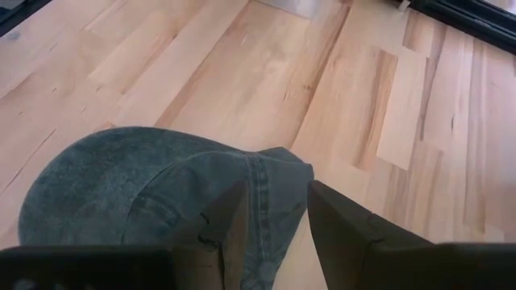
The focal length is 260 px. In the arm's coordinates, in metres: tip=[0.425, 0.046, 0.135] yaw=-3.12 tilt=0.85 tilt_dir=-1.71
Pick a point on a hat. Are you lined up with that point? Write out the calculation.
Hat: pixel (153, 193)
Where the gripper would land, going straight down: (239, 239)
Error right in the picture ≈ -0.072 m
Error up in the picture ≈ 0.026 m
Picture right, in the arm's axes = (cos(yaw), sin(yaw)) = (cos(-3.12), sin(-3.12)) = (-1.000, -0.022)
Picture up, in the arm's axes = (-sin(yaw), cos(yaw)) = (0.022, -1.000)
Move = error right * picture right + error up * picture up = -0.072 * (-1.000, -0.022) + 0.026 * (0.022, -1.000) = (0.073, -0.024) m
New position = tip + move = (0.425, 0.046) + (0.073, -0.024) = (0.498, 0.022) m
Distance to move = sqrt(0.073^2 + (-0.024)^2) = 0.077 m
Lined up (within 0.02 m)? 0.077 >= 0.02, so no
